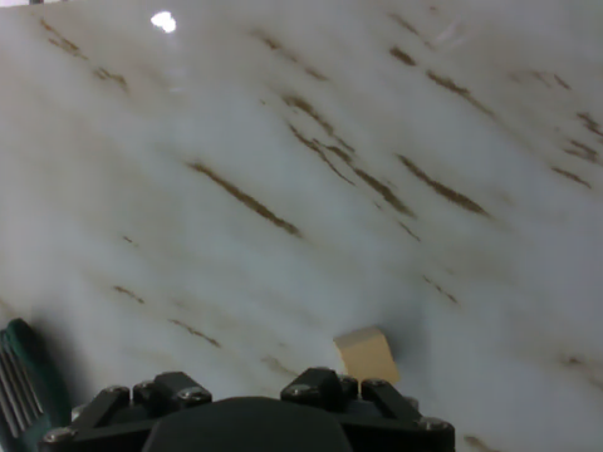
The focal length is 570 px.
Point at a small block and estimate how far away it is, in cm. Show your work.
Position in the image: (362, 345)
Opposite edges: (345, 367), (390, 350)
Size in pixels = sqrt((390 - 345)**2 + (367 - 350)**2) = 48 px
Actual size ~ 3.0 cm
Depth = focal length * actual size / size in pixels = 570 * 3.0 / 48 = 35.6 cm
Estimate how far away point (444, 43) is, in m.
0.379
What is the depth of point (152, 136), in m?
0.379
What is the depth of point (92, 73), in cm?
37.8
